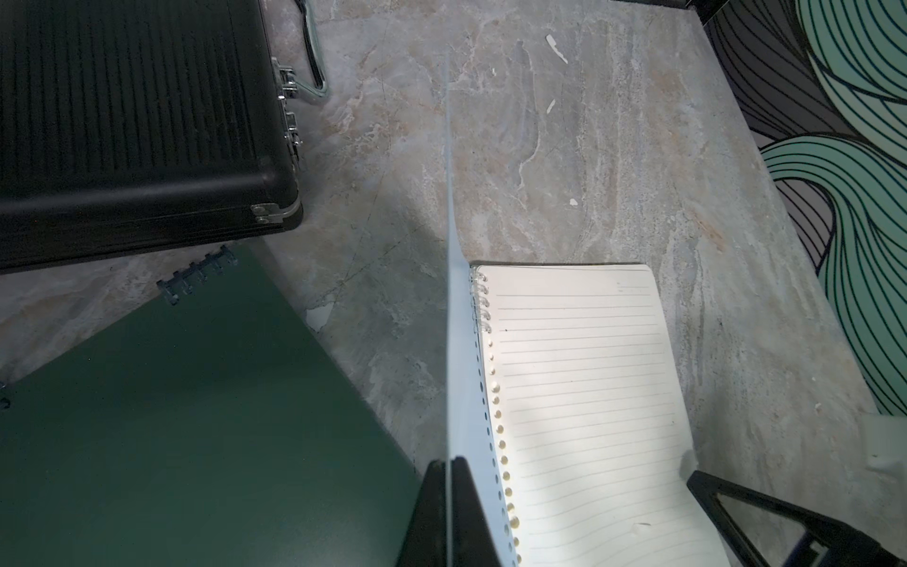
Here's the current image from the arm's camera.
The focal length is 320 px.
1. In this gripper-camera view, which is farther from the fingertips: the black case near x=146, y=150 or the dark green notebook near x=193, y=443?
the black case
2. Which way, left or right, should the black case near x=146, y=150 be dragged across the image to reach the beige notebook near x=590, y=426?
right
3. moving the gripper 50 mm forward: do the fingertips end up past the beige notebook near x=590, y=426?
no
4. To get to the beige notebook near x=590, y=426, does the black case near x=146, y=150 need to travel up or down in the frame?
down
